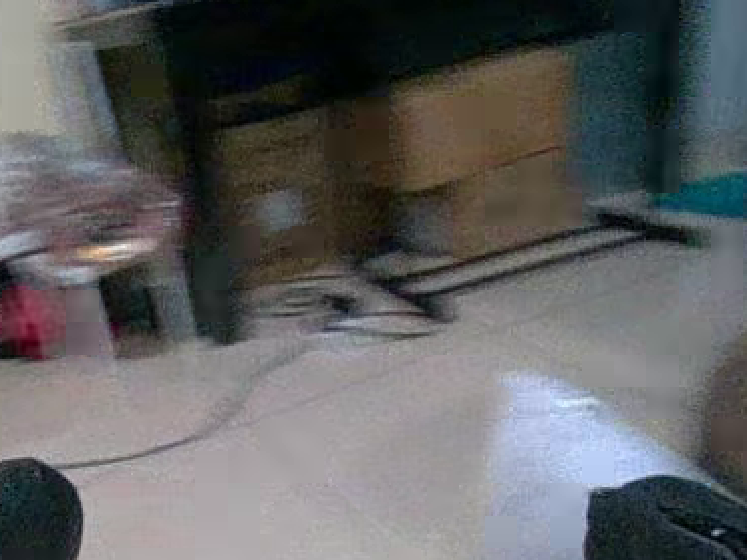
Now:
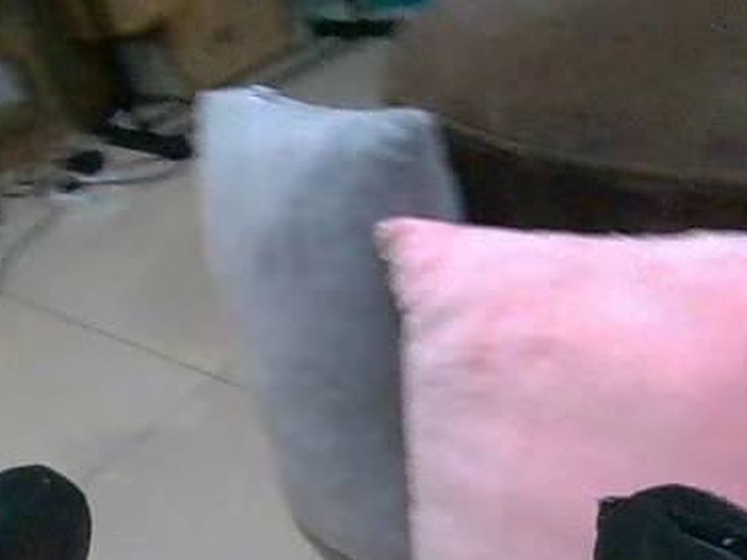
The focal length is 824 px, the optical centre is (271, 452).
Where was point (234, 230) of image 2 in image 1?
[513, 537]
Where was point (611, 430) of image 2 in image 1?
out of view
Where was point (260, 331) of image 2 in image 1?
out of view
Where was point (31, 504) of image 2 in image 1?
on the gripper
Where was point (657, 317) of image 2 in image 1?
out of view
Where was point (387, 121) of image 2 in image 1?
hidden
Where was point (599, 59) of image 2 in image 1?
out of view
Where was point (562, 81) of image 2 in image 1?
out of view
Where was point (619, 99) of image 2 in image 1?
out of view
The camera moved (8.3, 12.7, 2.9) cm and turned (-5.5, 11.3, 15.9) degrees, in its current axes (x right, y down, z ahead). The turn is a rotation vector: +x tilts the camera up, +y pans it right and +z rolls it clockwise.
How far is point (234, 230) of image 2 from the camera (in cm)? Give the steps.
Same point in image 1: (513, 537)
Lens distortion: small
Corrected for the turn = (513, 537) rotated by (5.5, -11.3, -15.9) degrees = (348, 412)
Shift in y = 412 - 230 = 182 px
Pixels from centre = 412 - 452 = -40 px
Depth = (focal length * move down - pixels from centre * move ahead) / shift = (824 * 12.7 - (-40) * 2.9) / 182 = (10464.8 - (-116)) / 182 = 10580.8 / 182 = 58.1 cm
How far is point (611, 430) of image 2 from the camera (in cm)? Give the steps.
Same point in image 1: out of view, so can't triangulate
Depth ≈ 38.4 cm
